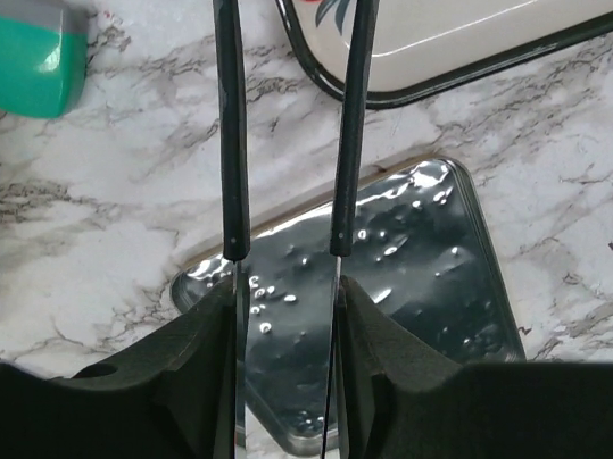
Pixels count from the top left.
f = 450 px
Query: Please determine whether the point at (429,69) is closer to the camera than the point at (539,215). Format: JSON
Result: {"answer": true}
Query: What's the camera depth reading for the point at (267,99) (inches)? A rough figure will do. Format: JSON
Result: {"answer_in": 9}
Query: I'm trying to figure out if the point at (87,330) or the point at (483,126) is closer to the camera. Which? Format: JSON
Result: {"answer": "point at (483,126)"}
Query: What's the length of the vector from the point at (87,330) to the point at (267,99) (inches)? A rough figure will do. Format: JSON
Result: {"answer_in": 7}
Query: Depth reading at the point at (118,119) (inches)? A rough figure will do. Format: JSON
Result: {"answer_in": 9}
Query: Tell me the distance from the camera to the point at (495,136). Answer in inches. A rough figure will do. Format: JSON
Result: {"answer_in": 10}
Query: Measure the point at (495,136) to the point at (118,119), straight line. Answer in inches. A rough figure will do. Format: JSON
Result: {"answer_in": 8}
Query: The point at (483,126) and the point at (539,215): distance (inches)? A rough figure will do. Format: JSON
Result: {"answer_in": 3}
